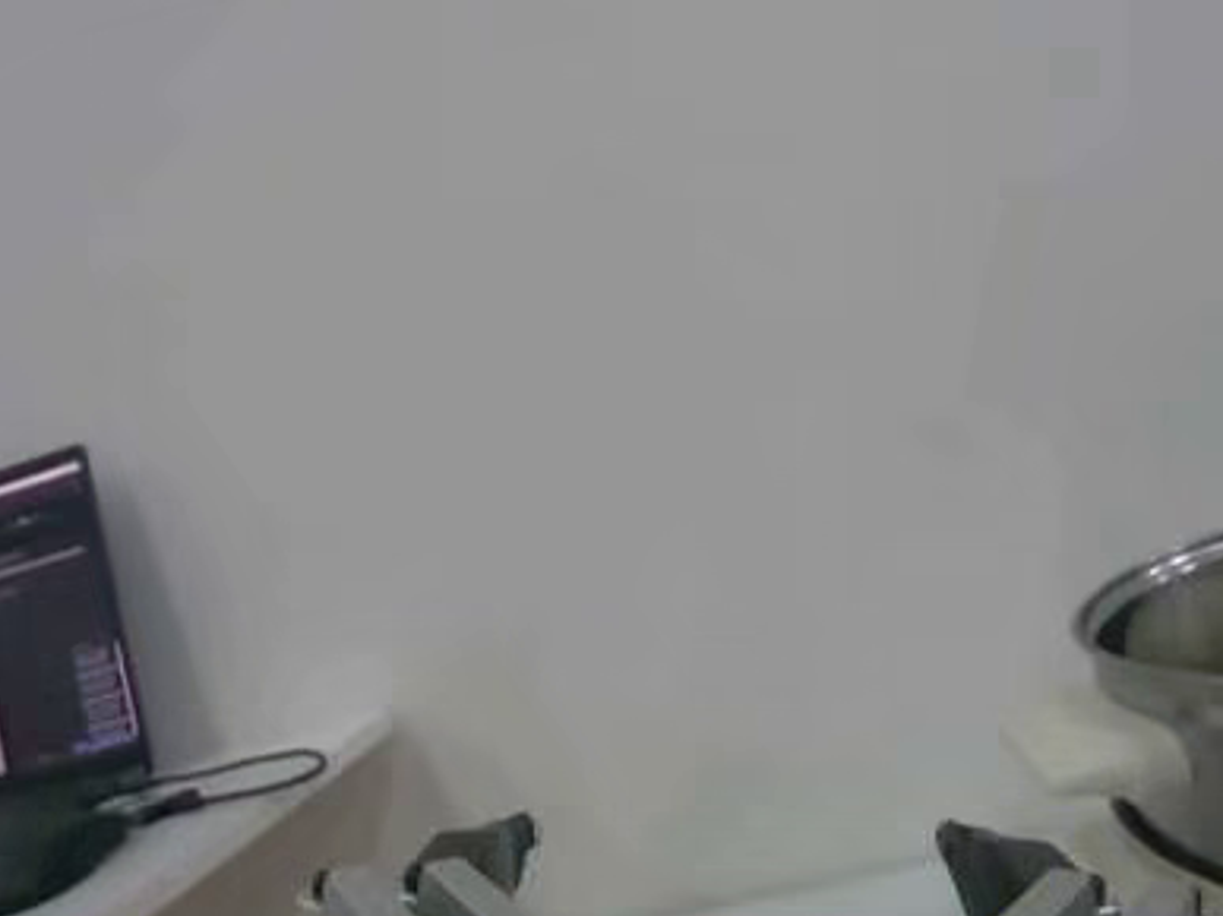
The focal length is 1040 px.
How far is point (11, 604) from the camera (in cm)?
80.9
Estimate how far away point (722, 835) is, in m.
0.78
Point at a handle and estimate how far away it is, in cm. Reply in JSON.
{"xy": [1085, 740], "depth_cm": 36.1}
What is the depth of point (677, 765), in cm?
77.8
